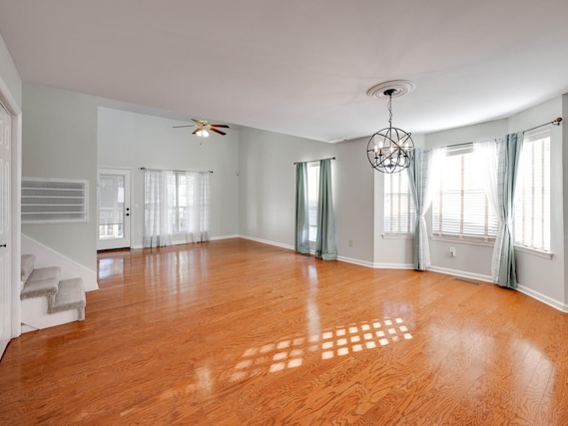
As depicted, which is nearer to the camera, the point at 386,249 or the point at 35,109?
the point at 35,109

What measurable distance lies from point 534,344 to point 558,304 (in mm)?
1300

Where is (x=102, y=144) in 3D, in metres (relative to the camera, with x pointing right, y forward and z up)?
(-4.43, 6.77, 1.68)

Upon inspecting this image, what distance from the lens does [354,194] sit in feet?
18.9

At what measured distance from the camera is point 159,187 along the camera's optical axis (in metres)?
7.59

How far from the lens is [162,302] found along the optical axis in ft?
11.8

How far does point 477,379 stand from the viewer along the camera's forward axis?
2.13 metres

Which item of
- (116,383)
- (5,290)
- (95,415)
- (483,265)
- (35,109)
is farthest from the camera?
(483,265)

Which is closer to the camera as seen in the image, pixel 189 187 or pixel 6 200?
pixel 6 200

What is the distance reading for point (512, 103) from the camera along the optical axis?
11.9 feet

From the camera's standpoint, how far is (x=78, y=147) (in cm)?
370

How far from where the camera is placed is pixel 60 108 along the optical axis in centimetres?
357

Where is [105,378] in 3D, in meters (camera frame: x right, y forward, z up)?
(-1.32, 2.06, -1.23)

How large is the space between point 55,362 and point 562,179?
18.1 ft

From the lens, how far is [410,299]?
150 inches

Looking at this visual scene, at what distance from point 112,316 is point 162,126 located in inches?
234

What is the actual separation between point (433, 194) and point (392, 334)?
320cm

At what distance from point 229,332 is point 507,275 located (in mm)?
4081

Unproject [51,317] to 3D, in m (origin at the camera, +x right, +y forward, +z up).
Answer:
(-2.41, 2.86, -1.09)

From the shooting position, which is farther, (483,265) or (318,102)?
(483,265)

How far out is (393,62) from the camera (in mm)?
2451

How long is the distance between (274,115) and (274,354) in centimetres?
301

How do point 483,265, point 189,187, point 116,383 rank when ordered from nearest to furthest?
point 116,383 < point 483,265 < point 189,187
